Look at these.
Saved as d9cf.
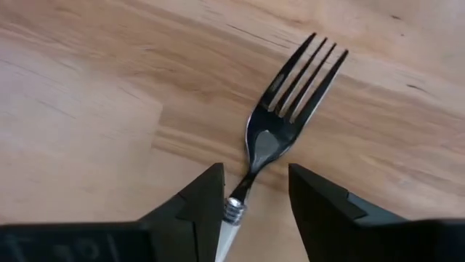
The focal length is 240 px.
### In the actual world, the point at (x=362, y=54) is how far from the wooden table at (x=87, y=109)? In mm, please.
133

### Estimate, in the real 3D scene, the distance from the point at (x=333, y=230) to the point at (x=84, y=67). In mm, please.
122

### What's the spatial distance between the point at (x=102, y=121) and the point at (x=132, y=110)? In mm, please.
16

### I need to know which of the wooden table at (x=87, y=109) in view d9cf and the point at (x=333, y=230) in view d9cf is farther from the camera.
wooden table at (x=87, y=109) in view d9cf

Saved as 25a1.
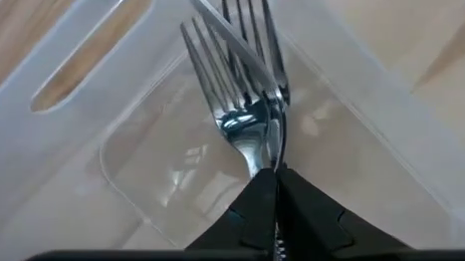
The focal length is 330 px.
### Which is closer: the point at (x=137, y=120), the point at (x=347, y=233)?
point at (x=347, y=233)

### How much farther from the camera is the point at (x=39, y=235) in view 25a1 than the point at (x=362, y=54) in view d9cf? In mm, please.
75

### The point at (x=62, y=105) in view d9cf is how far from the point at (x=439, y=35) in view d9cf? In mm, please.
181

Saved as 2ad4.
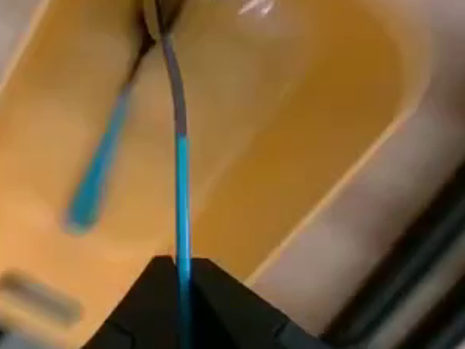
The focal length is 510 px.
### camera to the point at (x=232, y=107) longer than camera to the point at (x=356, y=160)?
Yes

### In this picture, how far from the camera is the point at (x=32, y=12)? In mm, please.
247

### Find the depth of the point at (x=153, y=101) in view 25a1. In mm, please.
174

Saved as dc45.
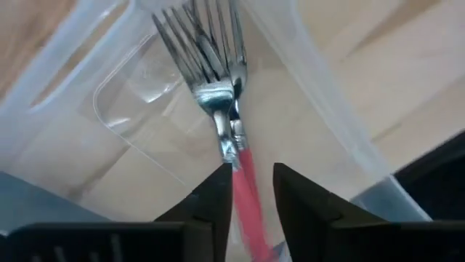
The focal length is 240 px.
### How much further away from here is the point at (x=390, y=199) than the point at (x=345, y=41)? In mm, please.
86

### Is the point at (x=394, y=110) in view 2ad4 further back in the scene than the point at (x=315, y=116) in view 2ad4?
No

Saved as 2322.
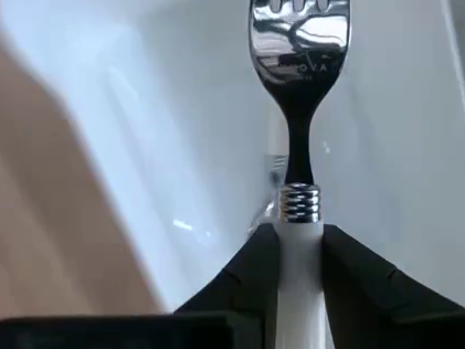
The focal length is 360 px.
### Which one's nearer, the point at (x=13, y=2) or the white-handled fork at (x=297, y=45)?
white-handled fork at (x=297, y=45)

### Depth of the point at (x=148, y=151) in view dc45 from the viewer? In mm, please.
176

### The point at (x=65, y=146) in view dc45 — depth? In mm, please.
168

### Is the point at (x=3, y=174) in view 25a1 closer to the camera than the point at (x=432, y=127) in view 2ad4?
Yes

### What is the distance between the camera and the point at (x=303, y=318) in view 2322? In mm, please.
91

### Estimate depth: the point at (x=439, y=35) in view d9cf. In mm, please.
110

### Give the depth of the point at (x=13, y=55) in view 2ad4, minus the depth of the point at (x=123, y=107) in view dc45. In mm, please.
97

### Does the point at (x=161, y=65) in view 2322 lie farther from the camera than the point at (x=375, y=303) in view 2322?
Yes

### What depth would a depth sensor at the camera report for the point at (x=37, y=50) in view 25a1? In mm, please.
175

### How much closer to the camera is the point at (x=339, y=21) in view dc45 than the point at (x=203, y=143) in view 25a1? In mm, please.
34

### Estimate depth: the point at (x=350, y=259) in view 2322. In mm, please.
78

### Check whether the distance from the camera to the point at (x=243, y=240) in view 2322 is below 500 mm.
Yes

